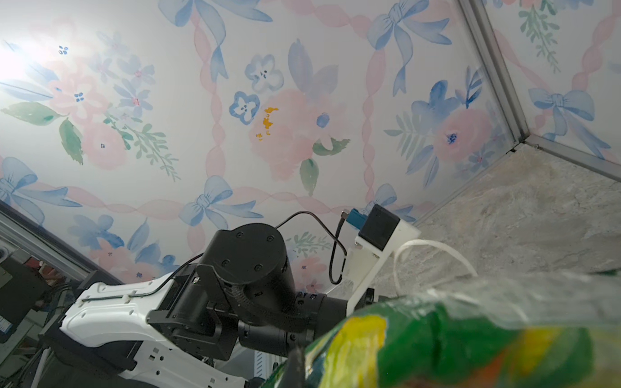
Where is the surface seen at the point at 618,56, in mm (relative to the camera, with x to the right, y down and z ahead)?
(444, -185, 431)

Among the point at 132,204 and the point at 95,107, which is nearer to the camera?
the point at 95,107

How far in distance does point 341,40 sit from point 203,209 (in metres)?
0.461

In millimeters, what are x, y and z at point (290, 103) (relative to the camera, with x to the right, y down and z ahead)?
(-44, -178, 638)

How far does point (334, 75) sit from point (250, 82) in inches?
6.80

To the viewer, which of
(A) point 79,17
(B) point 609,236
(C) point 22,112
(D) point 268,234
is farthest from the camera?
(C) point 22,112

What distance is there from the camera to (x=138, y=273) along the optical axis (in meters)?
0.768

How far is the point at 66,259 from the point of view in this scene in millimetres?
701

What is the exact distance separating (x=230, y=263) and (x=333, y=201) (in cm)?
53.9

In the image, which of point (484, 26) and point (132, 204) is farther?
point (132, 204)

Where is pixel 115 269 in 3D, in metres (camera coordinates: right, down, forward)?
(-0.480, 0.176, 0.755)

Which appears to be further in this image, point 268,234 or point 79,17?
point 79,17

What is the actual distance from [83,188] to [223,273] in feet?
1.991

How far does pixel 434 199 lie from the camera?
800mm

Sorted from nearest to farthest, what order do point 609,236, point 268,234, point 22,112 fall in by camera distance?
point 268,234
point 609,236
point 22,112

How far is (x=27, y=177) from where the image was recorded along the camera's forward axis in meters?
0.634

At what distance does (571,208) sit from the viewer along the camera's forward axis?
1.727ft

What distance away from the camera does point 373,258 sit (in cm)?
26.3

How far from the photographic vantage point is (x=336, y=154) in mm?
702

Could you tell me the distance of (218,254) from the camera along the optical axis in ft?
0.768

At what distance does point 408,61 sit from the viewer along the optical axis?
64.8 cm

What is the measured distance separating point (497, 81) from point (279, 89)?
48.6 centimetres

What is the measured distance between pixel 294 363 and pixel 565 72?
68.0cm
